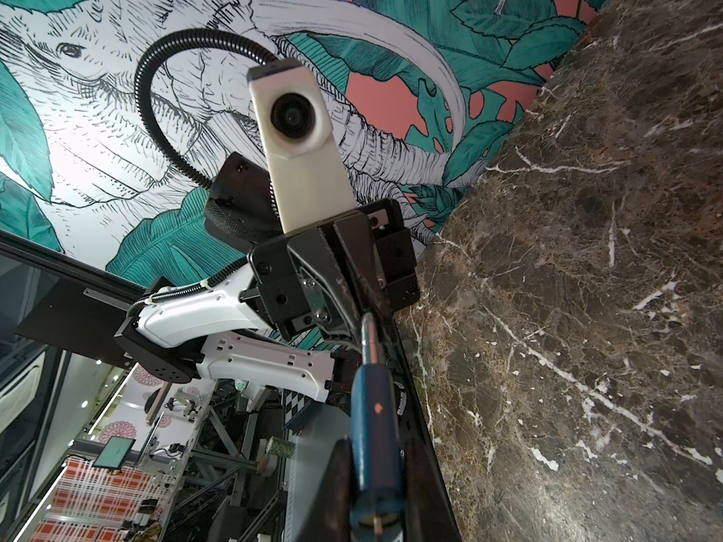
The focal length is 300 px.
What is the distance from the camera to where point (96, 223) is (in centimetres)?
65.7

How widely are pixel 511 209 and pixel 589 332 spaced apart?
248 millimetres

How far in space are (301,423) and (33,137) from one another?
0.785 meters

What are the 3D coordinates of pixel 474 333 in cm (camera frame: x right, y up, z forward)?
(17.6, -9.1, 46.0)

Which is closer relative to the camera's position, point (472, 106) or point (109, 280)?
point (472, 106)

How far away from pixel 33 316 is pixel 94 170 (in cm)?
38.1

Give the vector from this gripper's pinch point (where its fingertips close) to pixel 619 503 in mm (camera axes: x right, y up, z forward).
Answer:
(213, -128, 145)

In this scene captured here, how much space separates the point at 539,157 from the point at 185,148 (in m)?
0.648

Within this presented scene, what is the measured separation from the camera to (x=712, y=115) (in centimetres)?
30.5

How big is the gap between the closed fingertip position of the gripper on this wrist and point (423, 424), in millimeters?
428

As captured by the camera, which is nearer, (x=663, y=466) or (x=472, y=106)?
(x=663, y=466)

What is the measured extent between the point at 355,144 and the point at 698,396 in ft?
1.968

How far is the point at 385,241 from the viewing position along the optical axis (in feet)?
0.670

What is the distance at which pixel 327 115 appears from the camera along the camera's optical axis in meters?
0.157

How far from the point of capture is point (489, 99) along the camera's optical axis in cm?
62.5

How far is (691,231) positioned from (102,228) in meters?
0.940

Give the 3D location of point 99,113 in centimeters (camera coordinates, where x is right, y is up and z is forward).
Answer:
(-46.6, 26.3, 57.2)

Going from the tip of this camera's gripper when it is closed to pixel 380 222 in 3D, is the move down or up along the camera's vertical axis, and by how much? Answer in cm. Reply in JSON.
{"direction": "up", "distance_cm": 8.3}

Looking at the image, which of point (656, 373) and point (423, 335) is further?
point (423, 335)

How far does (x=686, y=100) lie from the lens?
33.4 centimetres

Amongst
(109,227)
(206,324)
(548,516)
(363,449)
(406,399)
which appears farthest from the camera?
(109,227)

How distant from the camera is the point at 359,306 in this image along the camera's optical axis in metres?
0.136

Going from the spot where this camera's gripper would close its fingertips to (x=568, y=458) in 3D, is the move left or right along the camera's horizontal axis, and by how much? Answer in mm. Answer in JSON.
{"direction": "right", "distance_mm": 199}

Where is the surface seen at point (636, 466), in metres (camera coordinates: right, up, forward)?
(0.231, -0.153, 0.238)

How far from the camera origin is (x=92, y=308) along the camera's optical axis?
2.535 feet

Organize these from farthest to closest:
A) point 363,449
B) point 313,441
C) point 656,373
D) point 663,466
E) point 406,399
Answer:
point 313,441 > point 406,399 > point 656,373 > point 663,466 > point 363,449

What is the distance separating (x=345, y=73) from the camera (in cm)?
58.2
